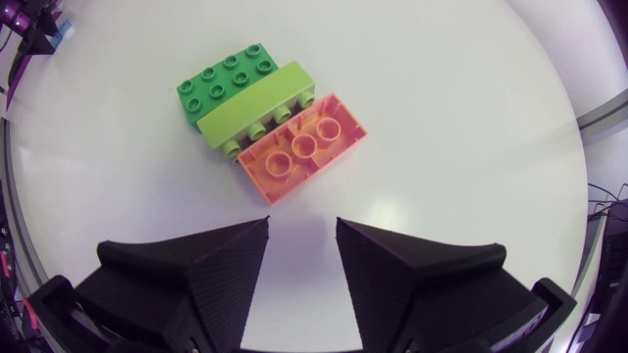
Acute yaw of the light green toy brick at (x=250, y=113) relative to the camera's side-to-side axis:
37 deg
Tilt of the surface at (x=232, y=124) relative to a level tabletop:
5 deg
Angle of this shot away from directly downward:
10 deg
